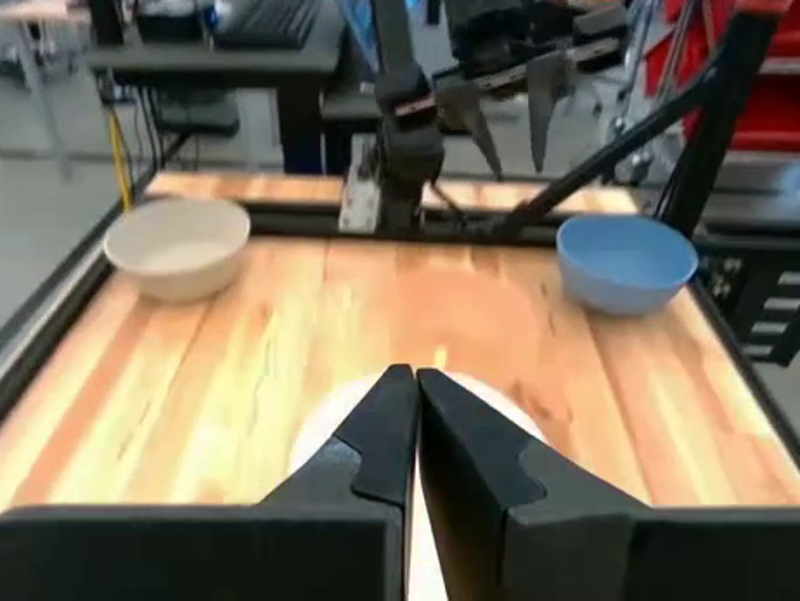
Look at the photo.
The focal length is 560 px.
So in this shot, is the white bowl at (x=175, y=243) right or left of the blue bowl at (x=625, y=255)?
left
With the gripper fingers opening to 36 cm, is the blue bowl at (x=625, y=255) narrow enough to fit between them?
Yep
